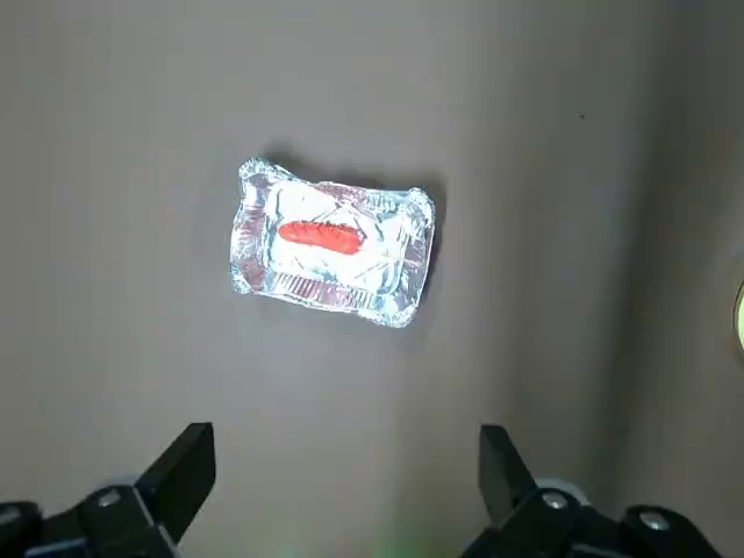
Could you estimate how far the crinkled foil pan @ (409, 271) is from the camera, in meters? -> 0.526 m
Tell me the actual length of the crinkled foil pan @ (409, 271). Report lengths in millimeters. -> 230 mm
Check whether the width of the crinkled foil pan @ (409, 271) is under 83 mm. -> nope
